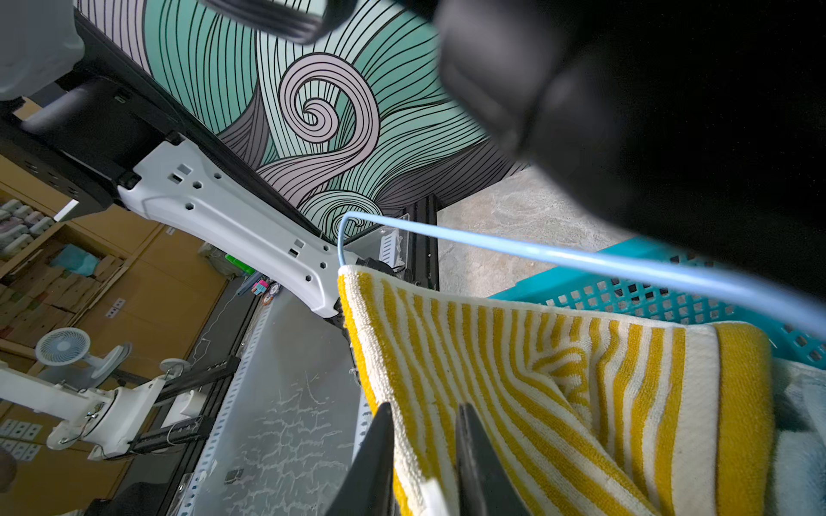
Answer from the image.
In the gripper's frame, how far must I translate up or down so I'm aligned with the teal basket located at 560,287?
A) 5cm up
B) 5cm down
B)
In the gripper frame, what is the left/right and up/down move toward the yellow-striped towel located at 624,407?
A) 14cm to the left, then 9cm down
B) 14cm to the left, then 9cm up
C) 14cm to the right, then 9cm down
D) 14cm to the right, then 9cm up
C)
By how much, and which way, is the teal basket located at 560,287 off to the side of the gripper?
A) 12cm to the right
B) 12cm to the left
A)
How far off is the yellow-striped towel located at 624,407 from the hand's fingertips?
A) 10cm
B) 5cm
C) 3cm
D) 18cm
D)
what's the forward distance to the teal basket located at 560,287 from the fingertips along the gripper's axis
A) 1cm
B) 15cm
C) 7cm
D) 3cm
B)
